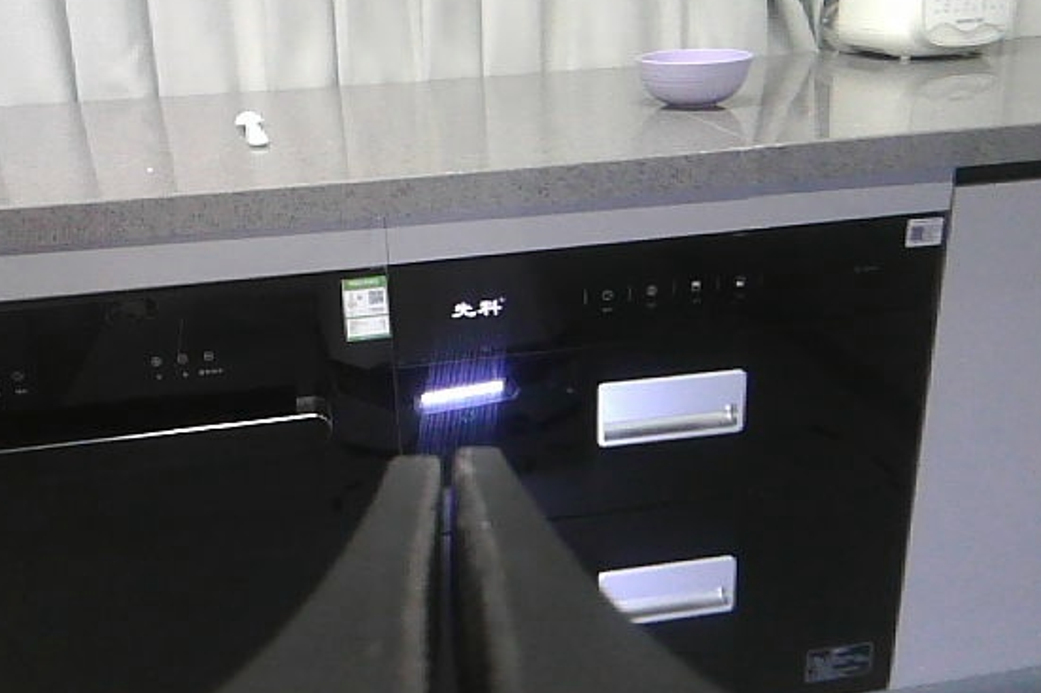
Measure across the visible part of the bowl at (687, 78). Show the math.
True size ≈ 11.6 cm
Endpoints: (641, 78), (745, 78)
Apparent size = 745 − 641 = 104 px
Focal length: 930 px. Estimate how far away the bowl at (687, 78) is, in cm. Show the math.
Depth = focal length × true size / apparent size = 930 × 11.6 / 104 = 103.7 cm
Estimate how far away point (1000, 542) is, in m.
1.131
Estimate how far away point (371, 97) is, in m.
1.322
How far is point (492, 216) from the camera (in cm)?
90.1
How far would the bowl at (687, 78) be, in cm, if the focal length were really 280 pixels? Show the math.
Depth = focal length × true size / apparent size = 280 × 11.6 / 104 = 31.2 cm
